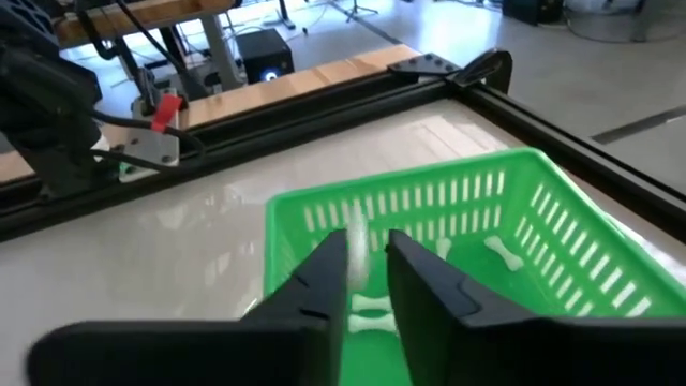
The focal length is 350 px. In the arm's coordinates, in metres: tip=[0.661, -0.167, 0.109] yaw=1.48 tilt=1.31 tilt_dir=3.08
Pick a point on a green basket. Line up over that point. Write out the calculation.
Green basket: at (461, 229)
Spot straight below the gripper: below the picture
Offset right in the picture ≈ 0.053 m
Offset up in the picture ≈ 0.079 m
Picture right, in the arm's axes = (cos(yaw), sin(yaw)) = (cos(1.48), sin(1.48)) = (0.091, 0.996)
Picture up, in the arm's axes = (-sin(yaw), cos(yaw)) = (-0.996, 0.091)
Move = offset right · picture right + offset up · picture up = 0.053 · (0.091, 0.996) + 0.079 · (-0.996, 0.091) = (-0.074, 0.060) m
New position = tip + move = (0.661, -0.167) + (-0.074, 0.060) = (0.587, -0.107) m
Distance to move = √((-0.074)² + 0.060²) = 0.095 m
Lined up to begin with (within 0.02 m)? 0.095 ≥ 0.02, so no
